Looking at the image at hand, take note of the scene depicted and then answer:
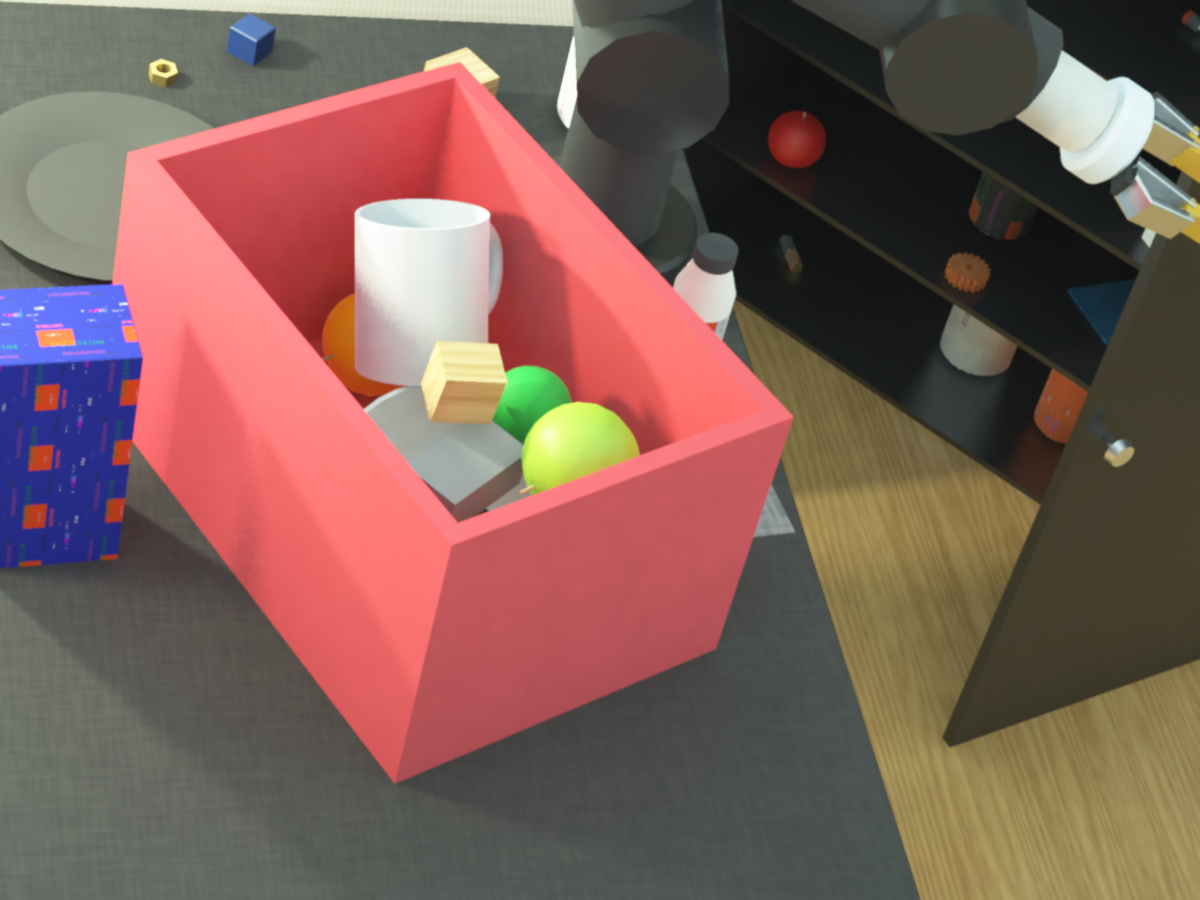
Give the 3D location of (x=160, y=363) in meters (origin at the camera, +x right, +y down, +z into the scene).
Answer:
(-0.290, -0.057, 2.043)

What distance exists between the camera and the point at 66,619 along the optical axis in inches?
78.39

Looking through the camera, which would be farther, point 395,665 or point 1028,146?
point 1028,146

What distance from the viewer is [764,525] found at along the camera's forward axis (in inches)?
85.80

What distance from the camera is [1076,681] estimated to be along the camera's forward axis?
3.115 m

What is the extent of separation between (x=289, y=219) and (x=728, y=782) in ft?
1.597

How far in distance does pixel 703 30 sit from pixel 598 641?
0.464m

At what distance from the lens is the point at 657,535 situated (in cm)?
193.4

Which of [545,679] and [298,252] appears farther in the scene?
[298,252]

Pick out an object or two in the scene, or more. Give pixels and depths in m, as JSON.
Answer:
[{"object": "nut", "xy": [163, 73], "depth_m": 2.389}]

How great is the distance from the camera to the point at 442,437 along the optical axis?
6.783ft

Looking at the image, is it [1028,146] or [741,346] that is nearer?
[741,346]

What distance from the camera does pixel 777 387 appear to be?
3.407 metres

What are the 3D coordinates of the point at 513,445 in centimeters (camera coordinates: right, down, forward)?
(-5.5, -0.3, 198.0)

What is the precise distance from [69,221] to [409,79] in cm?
31.2

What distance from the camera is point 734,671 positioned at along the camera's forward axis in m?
2.074

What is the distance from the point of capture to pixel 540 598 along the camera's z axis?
6.234 feet

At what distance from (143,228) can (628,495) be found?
37.8 centimetres
